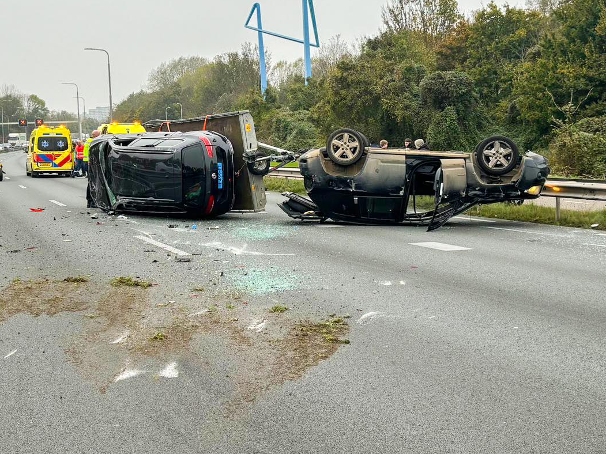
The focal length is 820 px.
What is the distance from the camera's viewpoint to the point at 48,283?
884 centimetres

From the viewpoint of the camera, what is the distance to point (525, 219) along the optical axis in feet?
51.7

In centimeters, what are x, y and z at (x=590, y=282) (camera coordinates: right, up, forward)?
(297, -55, 876)

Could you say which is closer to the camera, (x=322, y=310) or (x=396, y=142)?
(x=322, y=310)

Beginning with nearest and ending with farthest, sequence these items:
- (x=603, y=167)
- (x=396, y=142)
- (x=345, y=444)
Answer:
1. (x=345, y=444)
2. (x=603, y=167)
3. (x=396, y=142)

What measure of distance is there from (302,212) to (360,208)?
50.9 inches

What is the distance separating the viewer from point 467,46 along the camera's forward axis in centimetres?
4598

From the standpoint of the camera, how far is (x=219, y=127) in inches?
632

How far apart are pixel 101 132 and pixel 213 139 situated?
8450mm

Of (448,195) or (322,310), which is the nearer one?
(322,310)

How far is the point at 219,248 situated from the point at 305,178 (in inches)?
130

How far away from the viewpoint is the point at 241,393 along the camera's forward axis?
5.10m

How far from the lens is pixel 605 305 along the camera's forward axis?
759cm

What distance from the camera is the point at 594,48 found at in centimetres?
3699

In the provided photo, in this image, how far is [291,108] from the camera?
5451 cm

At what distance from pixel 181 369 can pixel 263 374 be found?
59cm

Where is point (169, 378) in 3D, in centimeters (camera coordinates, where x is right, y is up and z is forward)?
(-88, -99, 543)

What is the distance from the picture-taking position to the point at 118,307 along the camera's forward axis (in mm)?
7558

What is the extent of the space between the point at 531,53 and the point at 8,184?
89.3 ft

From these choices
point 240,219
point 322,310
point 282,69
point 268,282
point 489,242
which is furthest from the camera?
point 282,69

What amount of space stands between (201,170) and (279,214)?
262 cm

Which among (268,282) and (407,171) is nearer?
(268,282)

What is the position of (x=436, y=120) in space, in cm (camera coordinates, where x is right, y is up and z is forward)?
(637, 515, 3924)
